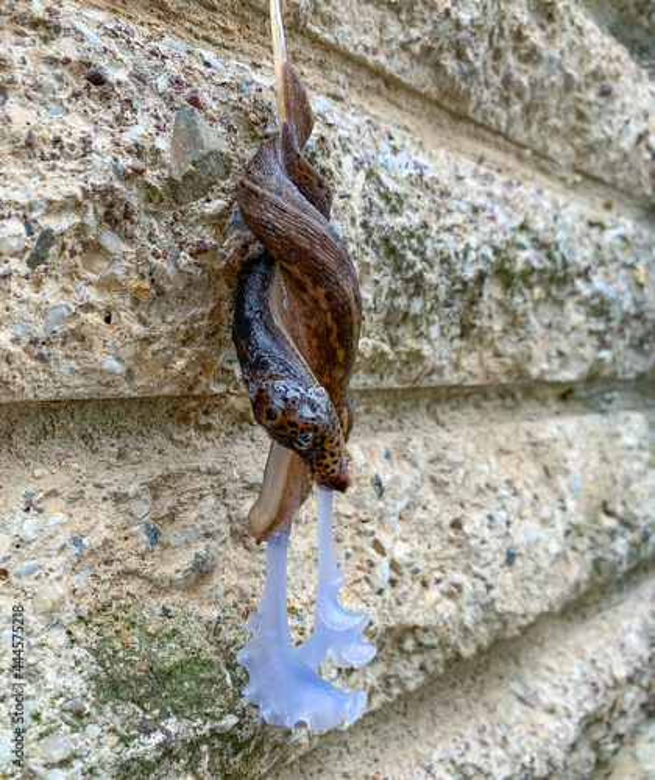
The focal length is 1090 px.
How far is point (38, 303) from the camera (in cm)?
28.5
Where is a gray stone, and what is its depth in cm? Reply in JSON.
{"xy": [194, 156], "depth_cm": 31.2}
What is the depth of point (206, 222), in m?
0.315
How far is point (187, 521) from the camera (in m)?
0.323
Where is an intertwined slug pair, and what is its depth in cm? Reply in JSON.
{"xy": [295, 319], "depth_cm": 30.2}
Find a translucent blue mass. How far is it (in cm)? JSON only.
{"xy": [328, 638], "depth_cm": 30.6}
